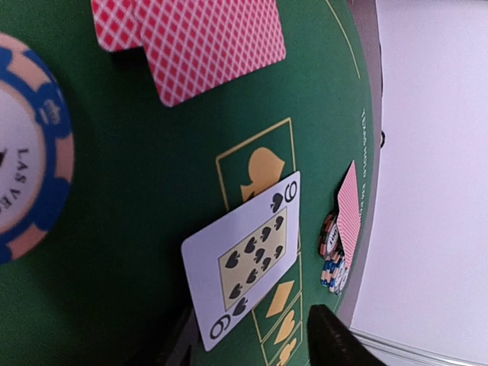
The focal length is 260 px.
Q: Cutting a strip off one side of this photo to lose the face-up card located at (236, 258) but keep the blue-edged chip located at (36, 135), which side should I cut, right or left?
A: right
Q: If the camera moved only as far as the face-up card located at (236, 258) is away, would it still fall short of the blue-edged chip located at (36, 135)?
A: no
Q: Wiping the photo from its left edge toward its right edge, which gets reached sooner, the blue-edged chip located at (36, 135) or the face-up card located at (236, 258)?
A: the blue-edged chip
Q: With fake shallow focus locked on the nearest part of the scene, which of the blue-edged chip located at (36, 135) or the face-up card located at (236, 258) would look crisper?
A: the blue-edged chip
